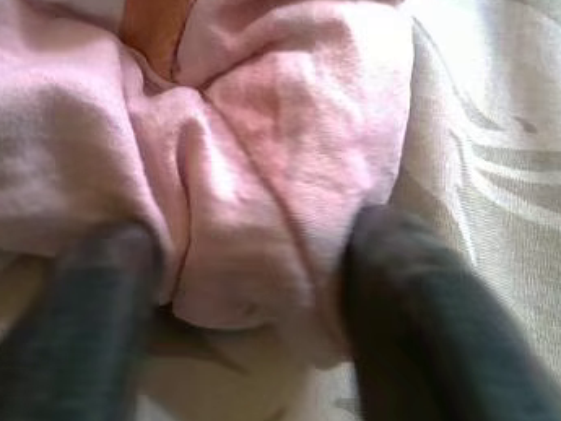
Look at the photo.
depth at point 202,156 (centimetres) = 10.0
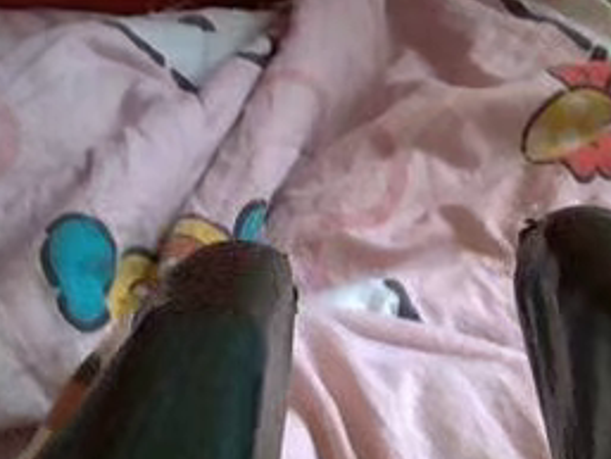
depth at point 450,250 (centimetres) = 47.6
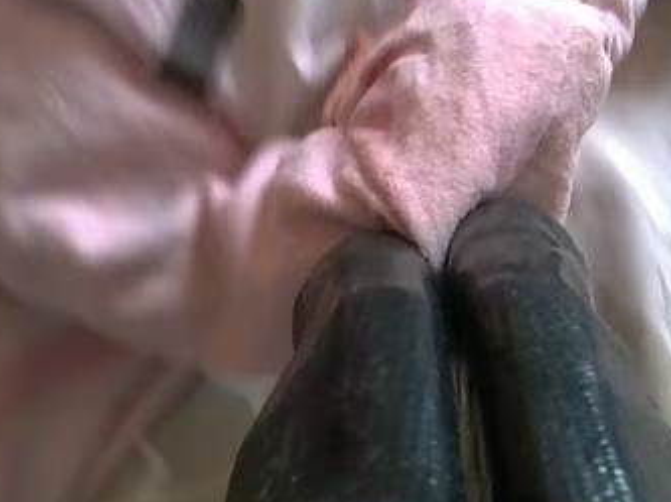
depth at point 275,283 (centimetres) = 11.1
